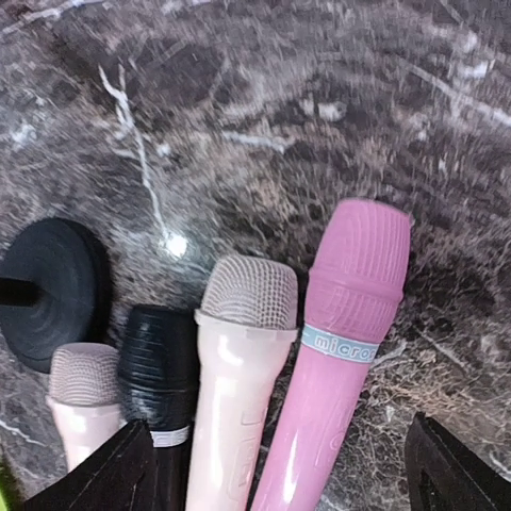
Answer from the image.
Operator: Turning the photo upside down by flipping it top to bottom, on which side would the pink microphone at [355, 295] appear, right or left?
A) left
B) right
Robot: B
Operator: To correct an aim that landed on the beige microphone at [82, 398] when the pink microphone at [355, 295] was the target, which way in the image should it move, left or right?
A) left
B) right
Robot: B
